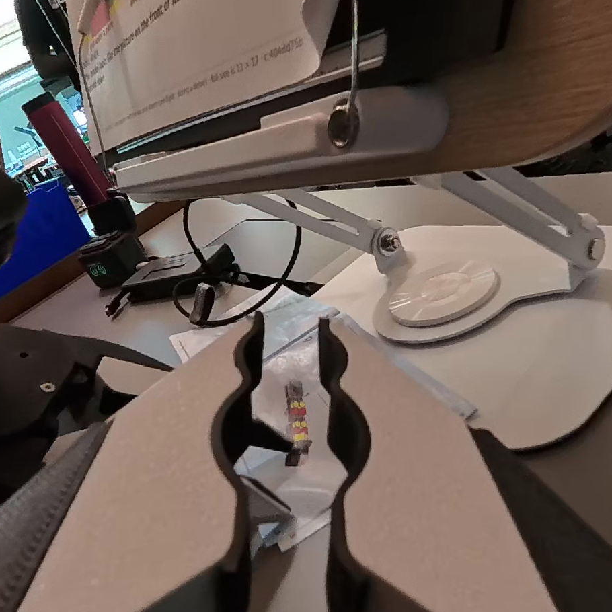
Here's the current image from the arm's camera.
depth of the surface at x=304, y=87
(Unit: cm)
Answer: around 17.3 cm
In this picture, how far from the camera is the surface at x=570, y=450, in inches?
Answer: around 7.9 in
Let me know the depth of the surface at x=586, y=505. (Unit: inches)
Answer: around 7.0 in
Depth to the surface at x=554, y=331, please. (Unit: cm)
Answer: around 25.6 cm
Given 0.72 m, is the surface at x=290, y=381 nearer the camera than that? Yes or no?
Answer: yes
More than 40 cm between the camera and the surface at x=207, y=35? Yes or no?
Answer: no
